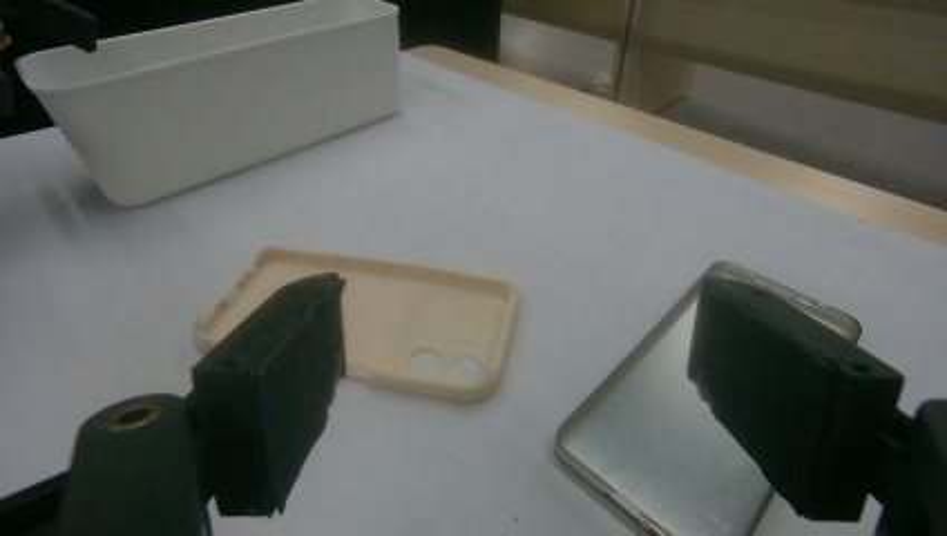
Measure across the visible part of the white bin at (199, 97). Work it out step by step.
Real size ≈ 25.8 cm
Edge pixels: (63, 133), (399, 69)
Size in the image = √((399 − 63)² + (133 − 69)²) = 342 px
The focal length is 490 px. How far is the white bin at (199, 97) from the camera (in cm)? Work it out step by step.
Distance = focal length × real size ÷ size in the image = 490 × 25.8 ÷ 342 = 37.0 cm
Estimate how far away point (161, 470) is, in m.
0.051
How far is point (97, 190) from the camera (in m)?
0.381
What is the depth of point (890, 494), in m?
0.063
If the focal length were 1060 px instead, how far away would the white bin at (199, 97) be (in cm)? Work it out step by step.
Distance = focal length × real size ÷ size in the image = 1060 × 25.8 ÷ 342 = 80.0 cm
